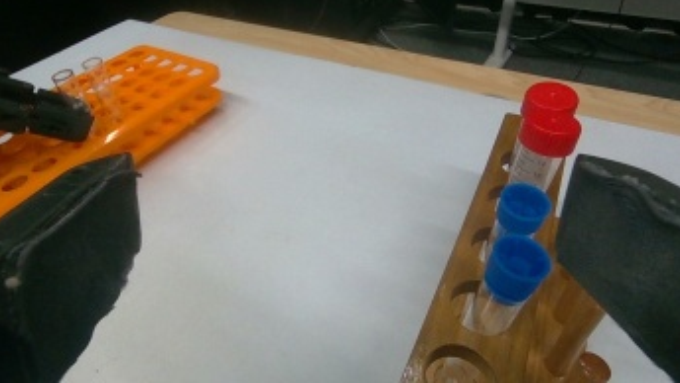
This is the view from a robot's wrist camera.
Question: Someone sharing the camera's viewpoint is told to glance toward the red cap at x=548, y=135. With 12 o'clock straight ahead, should they glance nearer 3 o'clock or 9 o'clock?
Answer: 3 o'clock

Question: Hit the red cap at x=548, y=135 from its right side, as seen in the image: would it move toward the picture's middle?
Answer: yes

Question: To blur out the blue cap at x=519, y=259 for privacy, which half of the image should I blur, right or left?
Answer: right

